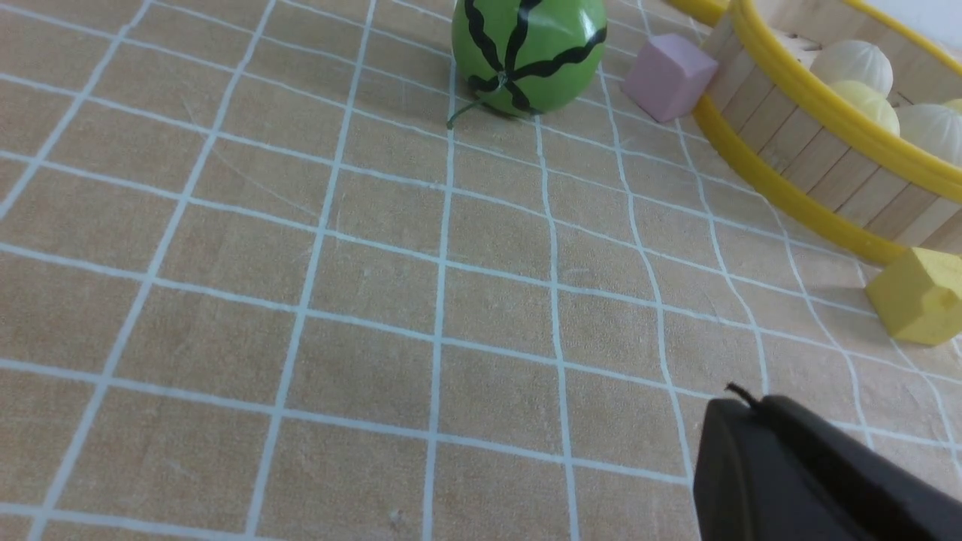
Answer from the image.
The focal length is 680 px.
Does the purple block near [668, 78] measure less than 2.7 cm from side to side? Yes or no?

no

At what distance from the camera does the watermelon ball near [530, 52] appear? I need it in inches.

11.9

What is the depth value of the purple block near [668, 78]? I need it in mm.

391

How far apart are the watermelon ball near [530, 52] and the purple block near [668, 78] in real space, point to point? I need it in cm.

12.4

